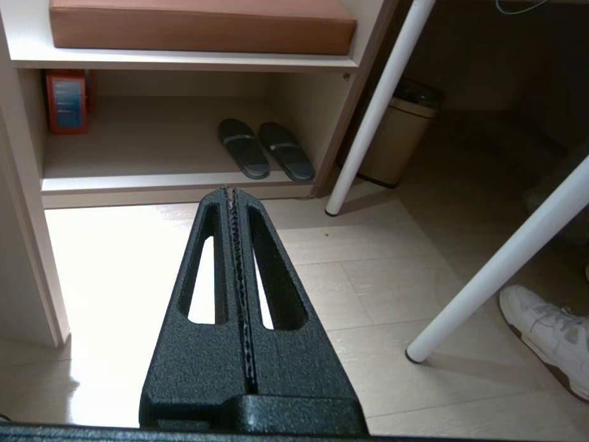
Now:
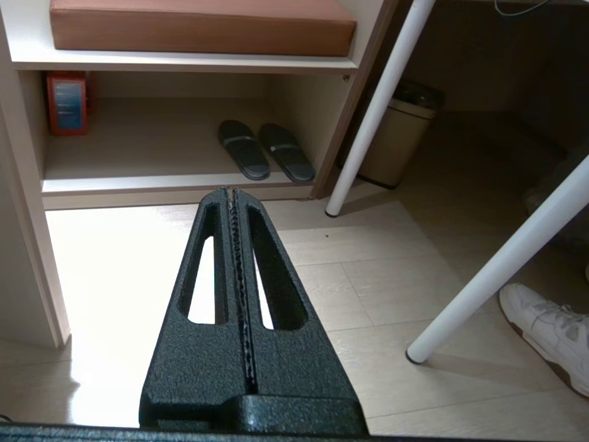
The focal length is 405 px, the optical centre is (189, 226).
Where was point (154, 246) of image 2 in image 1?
[153, 245]
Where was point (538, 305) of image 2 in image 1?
[537, 308]
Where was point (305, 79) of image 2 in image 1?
[305, 78]
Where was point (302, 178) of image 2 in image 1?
[302, 177]
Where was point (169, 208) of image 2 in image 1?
[169, 207]
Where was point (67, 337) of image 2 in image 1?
[67, 336]
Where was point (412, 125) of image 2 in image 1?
[413, 124]
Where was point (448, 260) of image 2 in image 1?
[447, 260]
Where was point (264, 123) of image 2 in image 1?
[264, 122]
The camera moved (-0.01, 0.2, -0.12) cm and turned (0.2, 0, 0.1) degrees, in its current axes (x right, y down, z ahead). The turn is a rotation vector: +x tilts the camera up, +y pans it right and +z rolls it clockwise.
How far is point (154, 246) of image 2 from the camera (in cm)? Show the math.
In image 1: (153, 245)
Lens distortion: small
Corrected for the turn = (153, 245) rotated by (-0.2, 0, -0.1) degrees = (153, 246)
Disparity in x = 153 − 154 = -1 px, too small to triangulate
Depth by eye ≈ 109.2 cm
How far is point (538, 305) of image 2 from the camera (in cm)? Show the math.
In image 1: (537, 308)
Lens distortion: small
Corrected for the turn = (537, 308) rotated by (-0.2, 0, -0.1) degrees = (537, 309)
Disparity in y = 309 − 305 = 4 px, too small to triangulate
Depth by eye ≈ 97.7 cm
